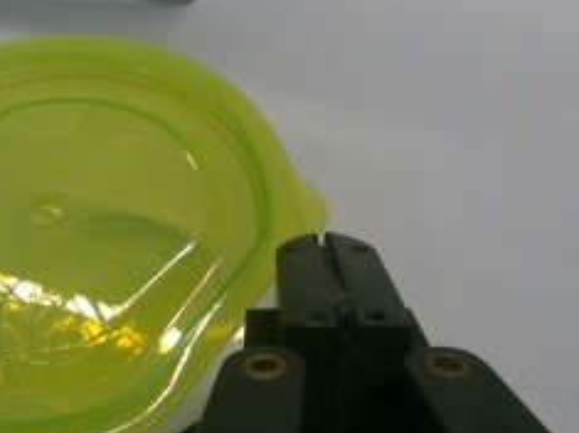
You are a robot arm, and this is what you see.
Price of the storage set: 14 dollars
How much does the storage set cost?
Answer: The storage set costs 14 dollars.
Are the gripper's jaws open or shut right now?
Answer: Closed, or very nearly so.
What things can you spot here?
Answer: I can see a see-through yellow-green lid, a black gripper, a pale surface and a bit of something dark at the top edge.
300 mm — is the spot at pixel <368, 183> closer than that to the camera? Write 1 for yes and 0 for no.
Answer: 1
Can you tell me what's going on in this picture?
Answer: A black gripper is positioned beside a translucent yellow-green plastic lid on a plain pale surface.
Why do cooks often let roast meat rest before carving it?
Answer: Resting helps the meat hold on to its juices when it is cut.
What's the distance from my viewpoint to the spot at pixel <508, 163> in millimetres?
Answer: approximately 212 mm
